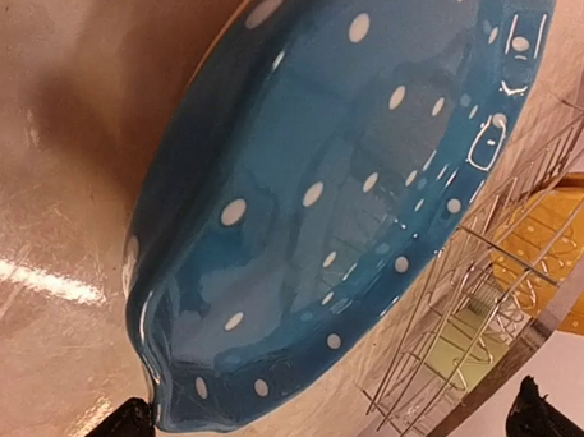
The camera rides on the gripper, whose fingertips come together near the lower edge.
**Is the TCP nearer the blue plate seen at x=344, y=122 or the rack seen at x=467, y=339?**
blue plate

